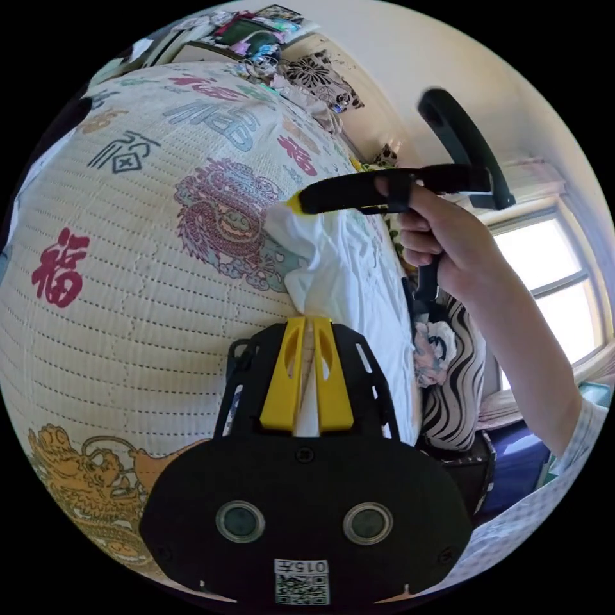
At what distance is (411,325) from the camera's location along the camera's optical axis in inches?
35.35

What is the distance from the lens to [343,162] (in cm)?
80.3

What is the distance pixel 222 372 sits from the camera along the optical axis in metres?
0.14

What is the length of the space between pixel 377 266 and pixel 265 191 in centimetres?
42.0

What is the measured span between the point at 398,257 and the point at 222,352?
1329 millimetres

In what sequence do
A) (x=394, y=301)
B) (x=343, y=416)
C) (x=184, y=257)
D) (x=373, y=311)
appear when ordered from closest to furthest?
(x=343, y=416), (x=184, y=257), (x=373, y=311), (x=394, y=301)

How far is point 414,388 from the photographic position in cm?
66.5

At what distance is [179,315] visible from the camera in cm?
12.7

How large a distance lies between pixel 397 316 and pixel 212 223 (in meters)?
0.61

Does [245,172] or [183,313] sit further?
[245,172]

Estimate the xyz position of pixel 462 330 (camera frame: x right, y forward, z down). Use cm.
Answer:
(90.8, 86.7, 9.6)

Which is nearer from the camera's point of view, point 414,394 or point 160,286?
point 160,286

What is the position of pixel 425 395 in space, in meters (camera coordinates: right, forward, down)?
(0.648, 0.850, 0.463)

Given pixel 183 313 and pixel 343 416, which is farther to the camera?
pixel 183 313

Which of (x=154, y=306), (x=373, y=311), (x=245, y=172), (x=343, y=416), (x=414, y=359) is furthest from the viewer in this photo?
(x=414, y=359)

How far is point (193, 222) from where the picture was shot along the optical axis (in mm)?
148

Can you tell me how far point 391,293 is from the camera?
59.1 centimetres

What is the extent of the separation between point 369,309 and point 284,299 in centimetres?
24.7

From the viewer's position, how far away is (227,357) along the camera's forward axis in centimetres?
15.1

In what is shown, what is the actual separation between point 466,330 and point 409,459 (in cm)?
121.3

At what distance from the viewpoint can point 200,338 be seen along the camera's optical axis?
0.14m

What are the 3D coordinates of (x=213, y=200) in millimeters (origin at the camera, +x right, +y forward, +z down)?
(-116, 169, -134)

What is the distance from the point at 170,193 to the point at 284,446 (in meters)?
0.23
